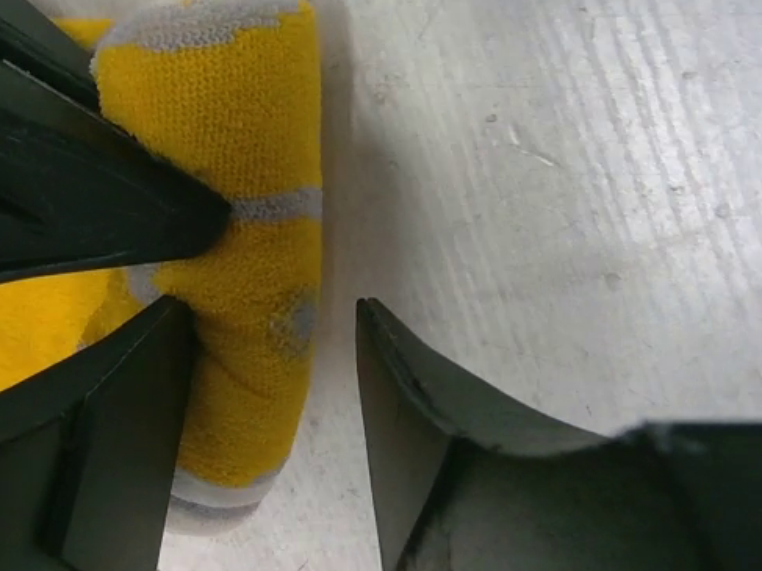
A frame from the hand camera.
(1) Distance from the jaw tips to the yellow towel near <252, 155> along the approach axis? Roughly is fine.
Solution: I'd say 1 cm.
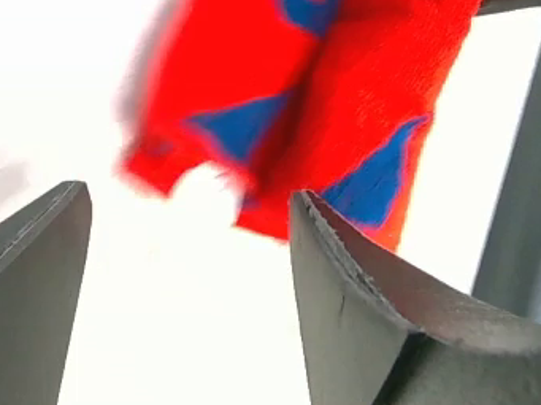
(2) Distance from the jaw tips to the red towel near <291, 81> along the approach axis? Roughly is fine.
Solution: I'd say 8 cm.
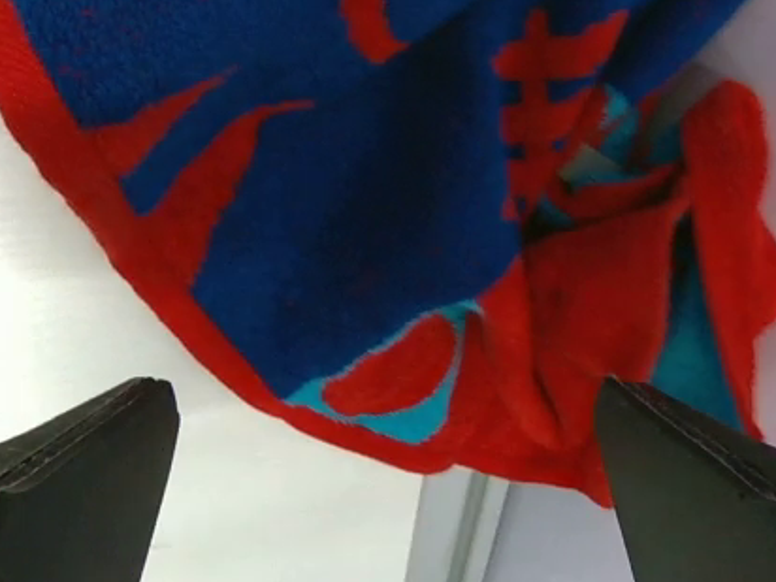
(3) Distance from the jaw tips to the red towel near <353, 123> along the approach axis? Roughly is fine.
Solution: I'd say 5 cm.
